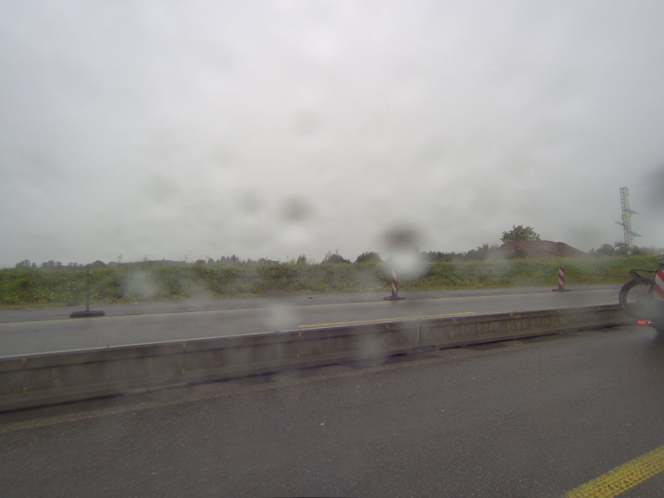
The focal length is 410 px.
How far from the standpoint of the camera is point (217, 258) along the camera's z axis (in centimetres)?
2479

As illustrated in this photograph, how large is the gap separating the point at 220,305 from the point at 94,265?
12873 millimetres

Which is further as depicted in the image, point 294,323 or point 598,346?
point 294,323

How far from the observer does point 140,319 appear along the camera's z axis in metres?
8.98

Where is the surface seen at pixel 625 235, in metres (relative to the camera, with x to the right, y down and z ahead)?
(4.84, -0.22, 7.03)

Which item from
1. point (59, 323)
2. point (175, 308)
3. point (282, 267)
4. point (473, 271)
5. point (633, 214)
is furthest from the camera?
point (473, 271)

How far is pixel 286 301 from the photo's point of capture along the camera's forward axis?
44.0 ft

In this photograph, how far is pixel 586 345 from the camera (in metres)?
7.17

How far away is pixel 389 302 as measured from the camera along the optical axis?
15.8 metres

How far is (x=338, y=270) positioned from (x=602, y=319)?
1823 centimetres

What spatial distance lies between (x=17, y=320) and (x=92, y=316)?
5.10ft

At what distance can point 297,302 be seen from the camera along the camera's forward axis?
13632 mm

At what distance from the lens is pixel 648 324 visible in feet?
22.2

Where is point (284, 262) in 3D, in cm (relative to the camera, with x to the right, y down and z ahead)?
(-279, 79, 2388)

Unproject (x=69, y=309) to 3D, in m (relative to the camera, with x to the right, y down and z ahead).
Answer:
(-6.96, 1.53, 10.46)

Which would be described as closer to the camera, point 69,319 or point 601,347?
point 601,347

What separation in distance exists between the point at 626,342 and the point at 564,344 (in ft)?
2.81

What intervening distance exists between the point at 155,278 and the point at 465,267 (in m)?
21.7

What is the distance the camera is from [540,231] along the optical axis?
21.8m

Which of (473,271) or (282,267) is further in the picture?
(473,271)

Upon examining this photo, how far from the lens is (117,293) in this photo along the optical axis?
687 inches

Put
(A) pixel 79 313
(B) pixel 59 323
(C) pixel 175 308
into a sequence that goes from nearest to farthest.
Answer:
(B) pixel 59 323, (A) pixel 79 313, (C) pixel 175 308

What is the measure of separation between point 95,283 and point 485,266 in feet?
87.9
